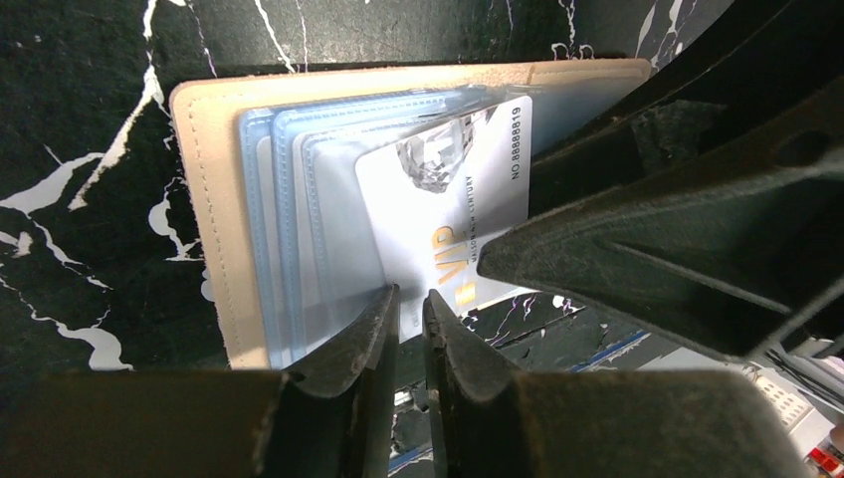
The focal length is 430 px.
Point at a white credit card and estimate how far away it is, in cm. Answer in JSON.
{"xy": [447, 179], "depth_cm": 12.9}
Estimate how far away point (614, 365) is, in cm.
34.1
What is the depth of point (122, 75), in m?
0.086
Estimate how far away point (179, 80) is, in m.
0.092
